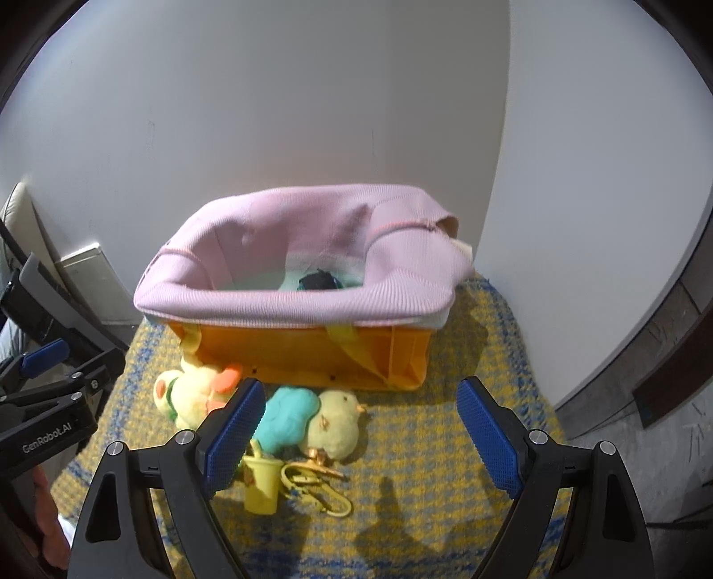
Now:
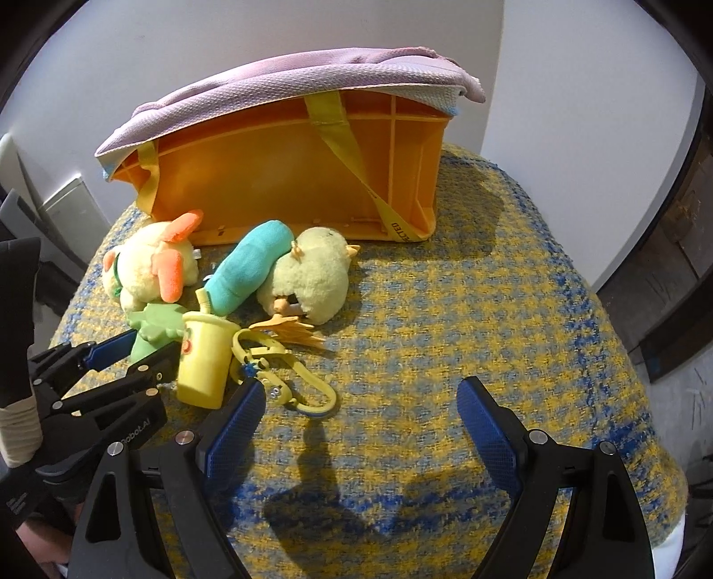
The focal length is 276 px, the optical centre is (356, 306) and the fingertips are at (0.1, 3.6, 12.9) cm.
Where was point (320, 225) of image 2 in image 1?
[336, 385]
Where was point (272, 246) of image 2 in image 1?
[305, 415]
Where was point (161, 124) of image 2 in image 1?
[204, 315]
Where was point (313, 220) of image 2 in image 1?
[330, 372]
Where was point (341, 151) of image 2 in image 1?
[352, 353]
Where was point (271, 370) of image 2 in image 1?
[309, 492]
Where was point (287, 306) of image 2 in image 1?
[317, 454]
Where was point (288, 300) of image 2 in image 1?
[319, 450]
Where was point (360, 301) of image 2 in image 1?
[367, 439]
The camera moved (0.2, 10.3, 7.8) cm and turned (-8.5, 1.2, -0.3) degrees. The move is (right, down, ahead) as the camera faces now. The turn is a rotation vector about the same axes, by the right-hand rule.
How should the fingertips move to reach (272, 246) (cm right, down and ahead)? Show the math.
In image 1: (305, 415)
Lens distortion: too large to triangulate
Estimated depth ≈ 16.6 cm
Right of the camera ≈ -5.3 cm
Down from the camera ≈ -3.8 cm
From the fingertips = (right, down, depth) - fingertips = (-5.3, -3.8, 16.6) - (0.1, 3.6, 12.9) = (-5.4, -7.4, 3.7) cm
Between the fingers? no
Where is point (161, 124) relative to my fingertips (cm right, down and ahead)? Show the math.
In image 1: (204, 315)
Lens distortion: too large to triangulate
Estimated depth ≈ 12.1 cm
Right of the camera ≈ -13.4 cm
Down from the camera ≈ -12.5 cm
From the fingertips = (right, down, depth) - fingertips = (-13.4, -12.5, 12.1) - (0.1, 3.6, 12.9) = (-13.5, -16.1, -0.8) cm
Between the fingers? no
